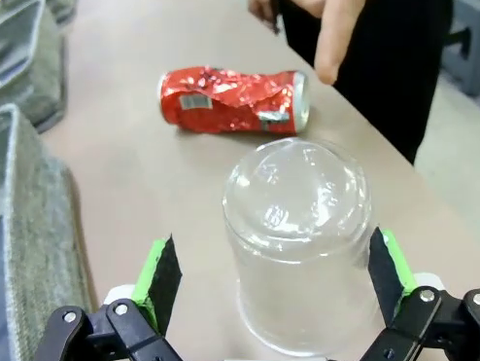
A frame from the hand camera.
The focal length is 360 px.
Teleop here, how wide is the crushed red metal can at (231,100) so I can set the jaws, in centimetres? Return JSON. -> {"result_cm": 5.1}
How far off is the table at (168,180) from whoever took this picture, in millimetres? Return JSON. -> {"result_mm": 289}
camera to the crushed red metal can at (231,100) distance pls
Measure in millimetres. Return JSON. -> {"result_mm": 283}
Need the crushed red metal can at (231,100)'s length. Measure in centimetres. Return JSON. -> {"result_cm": 12.7}
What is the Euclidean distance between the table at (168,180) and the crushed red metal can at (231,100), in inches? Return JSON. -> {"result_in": 3.3}
